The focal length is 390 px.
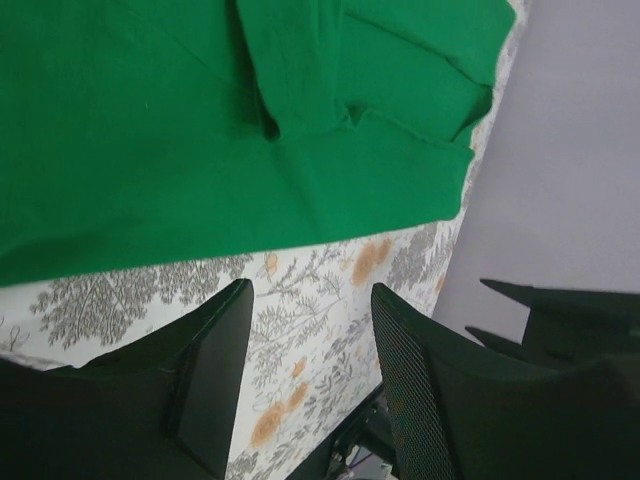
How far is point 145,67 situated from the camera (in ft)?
0.425

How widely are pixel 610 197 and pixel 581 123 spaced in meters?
0.123

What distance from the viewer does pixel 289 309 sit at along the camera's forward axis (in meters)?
0.300

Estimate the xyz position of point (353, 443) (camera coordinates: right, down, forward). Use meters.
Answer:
(0.059, 0.286, 0.557)

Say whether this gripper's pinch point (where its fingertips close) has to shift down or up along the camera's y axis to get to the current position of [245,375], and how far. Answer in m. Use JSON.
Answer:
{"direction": "down", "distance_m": 0.077}

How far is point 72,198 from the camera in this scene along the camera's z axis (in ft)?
0.410

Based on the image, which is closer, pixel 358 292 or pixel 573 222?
pixel 358 292

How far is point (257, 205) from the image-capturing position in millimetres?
214

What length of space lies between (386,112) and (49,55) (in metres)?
0.249

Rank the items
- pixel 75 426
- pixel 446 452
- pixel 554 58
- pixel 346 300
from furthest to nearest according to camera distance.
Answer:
1. pixel 554 58
2. pixel 346 300
3. pixel 446 452
4. pixel 75 426

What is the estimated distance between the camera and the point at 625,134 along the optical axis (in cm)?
57.5

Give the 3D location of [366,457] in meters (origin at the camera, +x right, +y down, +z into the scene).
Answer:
(0.090, 0.356, 0.648)

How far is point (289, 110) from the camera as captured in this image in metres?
0.177

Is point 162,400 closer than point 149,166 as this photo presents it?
Yes

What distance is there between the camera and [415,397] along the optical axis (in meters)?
0.083

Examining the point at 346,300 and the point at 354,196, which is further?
the point at 346,300

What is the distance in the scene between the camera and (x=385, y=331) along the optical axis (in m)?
0.117

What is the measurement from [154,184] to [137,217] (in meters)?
0.015

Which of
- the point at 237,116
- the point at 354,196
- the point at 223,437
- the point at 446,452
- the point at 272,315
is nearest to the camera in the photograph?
the point at 446,452

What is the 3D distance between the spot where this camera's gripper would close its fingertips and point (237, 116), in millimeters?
86

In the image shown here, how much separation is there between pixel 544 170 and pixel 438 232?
22.7cm

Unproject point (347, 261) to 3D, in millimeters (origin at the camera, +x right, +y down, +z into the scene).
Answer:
(32, 16, 356)

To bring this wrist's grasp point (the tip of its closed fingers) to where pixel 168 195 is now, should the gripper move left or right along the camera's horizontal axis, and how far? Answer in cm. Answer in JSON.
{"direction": "left", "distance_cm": 5.9}

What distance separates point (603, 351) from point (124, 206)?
1.225 ft

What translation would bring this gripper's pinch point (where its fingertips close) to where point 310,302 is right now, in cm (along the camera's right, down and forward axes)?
(0.0, 3.0, 17.5)

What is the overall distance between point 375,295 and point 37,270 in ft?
0.383

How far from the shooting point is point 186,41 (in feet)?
0.457
